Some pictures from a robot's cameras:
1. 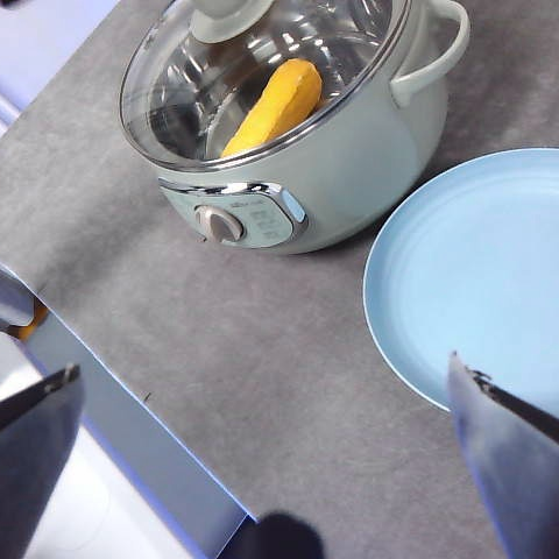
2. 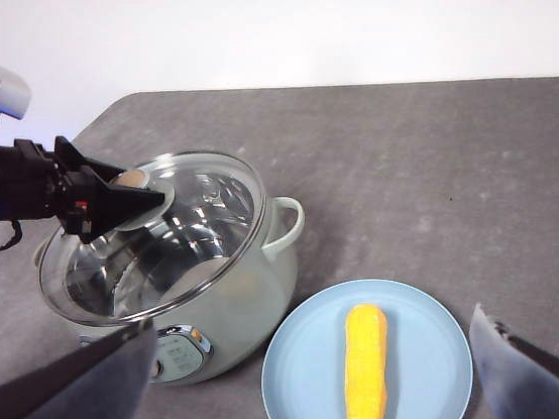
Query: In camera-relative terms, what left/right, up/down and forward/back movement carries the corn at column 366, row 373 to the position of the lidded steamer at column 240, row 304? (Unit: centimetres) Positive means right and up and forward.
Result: [-11.6, +5.9, +1.8]
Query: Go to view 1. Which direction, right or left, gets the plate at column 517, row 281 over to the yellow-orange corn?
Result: left
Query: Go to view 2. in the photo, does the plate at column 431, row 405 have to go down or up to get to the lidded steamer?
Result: up
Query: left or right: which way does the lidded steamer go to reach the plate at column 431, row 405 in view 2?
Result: right
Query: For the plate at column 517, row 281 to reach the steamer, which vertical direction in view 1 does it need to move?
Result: up
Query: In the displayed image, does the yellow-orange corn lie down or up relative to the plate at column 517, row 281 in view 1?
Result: up
